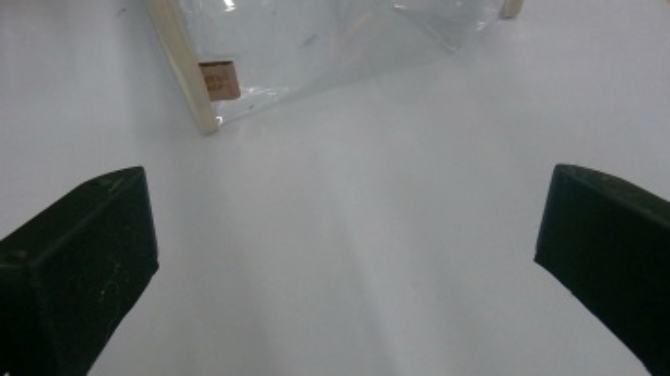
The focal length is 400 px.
Ignore everything else; how wide is the small brown tag?
Answer:
Approximately 1.6 cm.
